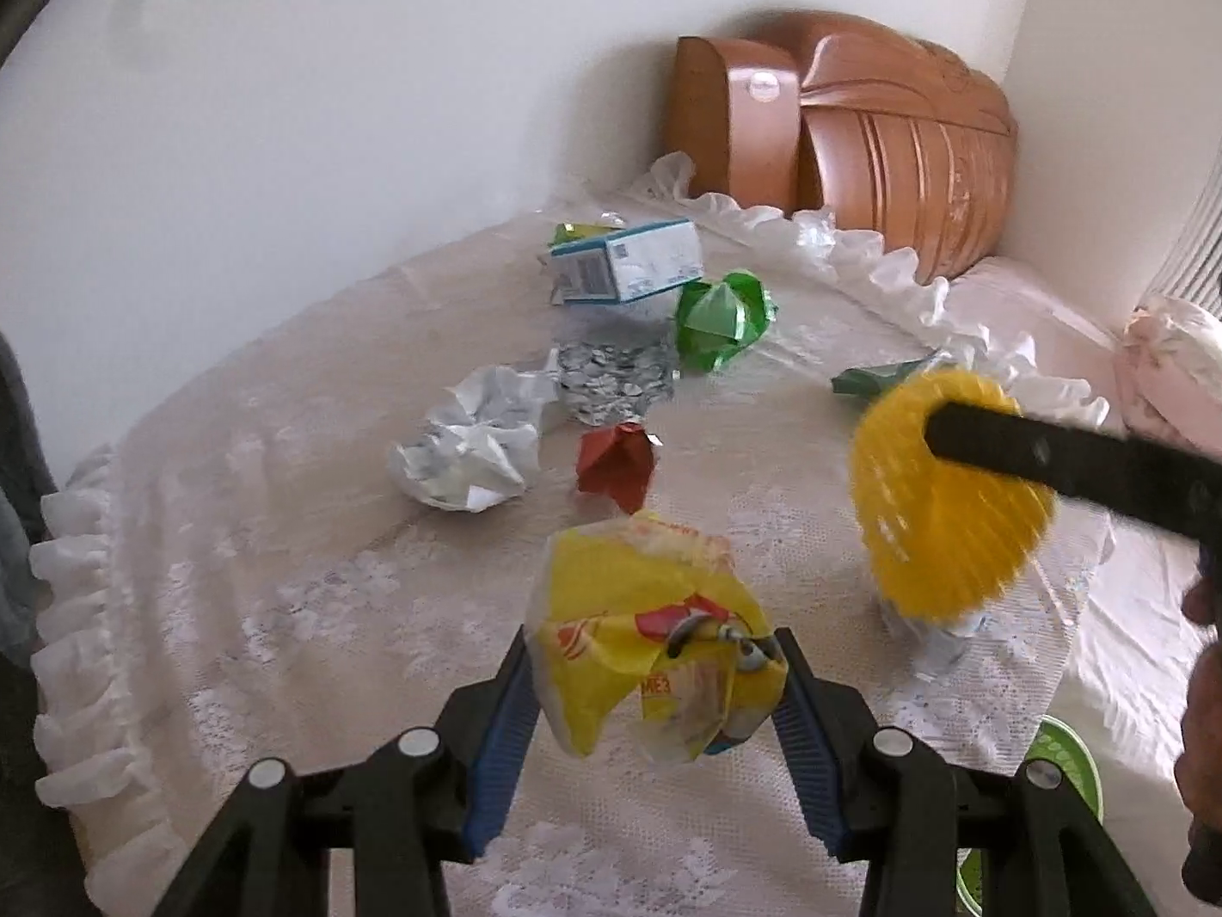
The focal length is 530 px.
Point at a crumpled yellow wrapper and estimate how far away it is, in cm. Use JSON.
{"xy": [646, 646], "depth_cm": 9.0}
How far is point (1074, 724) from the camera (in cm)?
51.0
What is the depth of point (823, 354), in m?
0.338
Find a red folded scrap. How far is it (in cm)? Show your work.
Location: (616, 470)
Endpoints: (577, 457), (653, 473)
Span in the image = sqrt((653 - 577)**2 + (473 - 457)**2) = 78 px
True span ~ 3.6 cm
Depth = focal length * true span / span in the image = 530 * 3.6 / 78 = 24.5 cm
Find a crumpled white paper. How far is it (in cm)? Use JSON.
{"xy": [469, 452], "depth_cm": 21.6}
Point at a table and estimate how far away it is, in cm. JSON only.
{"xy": [259, 594], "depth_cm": 21.2}
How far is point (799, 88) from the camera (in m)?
0.452
